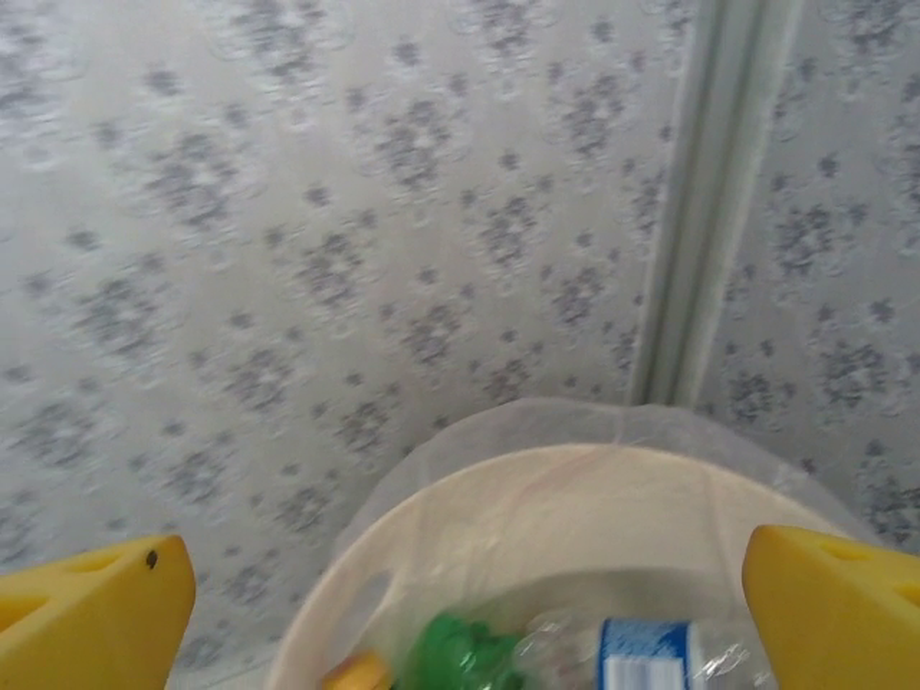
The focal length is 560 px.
jaw alignment to the green bottle seen at x=460, y=650 = left: 0.1 centimeters, down: 19.9 centimeters
estimated depth of the green bottle seen at x=460, y=650 = 29.5 centimeters
